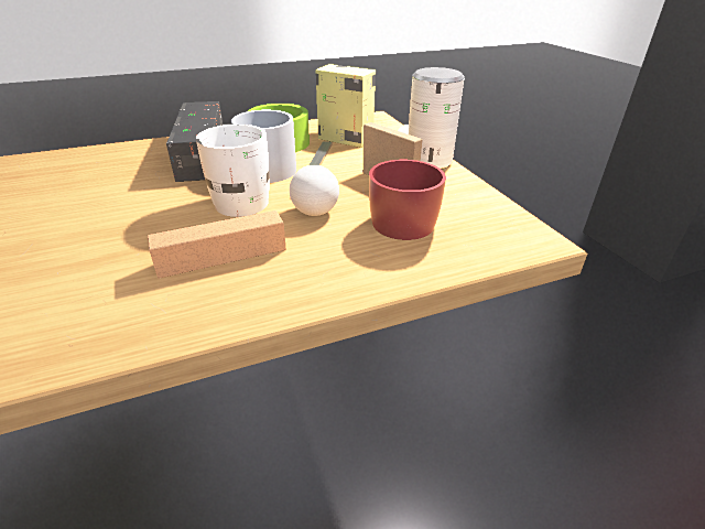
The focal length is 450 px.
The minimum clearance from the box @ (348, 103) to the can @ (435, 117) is 3.0 inches.
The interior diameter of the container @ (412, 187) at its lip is 2.9 inches.
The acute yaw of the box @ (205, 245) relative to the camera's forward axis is 66 degrees.
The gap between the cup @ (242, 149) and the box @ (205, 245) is 2.1 inches.
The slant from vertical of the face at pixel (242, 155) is 0 degrees.
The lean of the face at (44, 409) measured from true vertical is 0 degrees.
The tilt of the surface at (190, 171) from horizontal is 90 degrees.
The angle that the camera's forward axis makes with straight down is 54 degrees.
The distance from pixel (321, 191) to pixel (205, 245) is 5.3 inches.
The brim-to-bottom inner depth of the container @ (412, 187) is 2.2 inches.
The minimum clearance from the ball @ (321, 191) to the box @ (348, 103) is 7.2 inches.
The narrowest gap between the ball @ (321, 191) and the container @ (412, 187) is 1.4 inches.
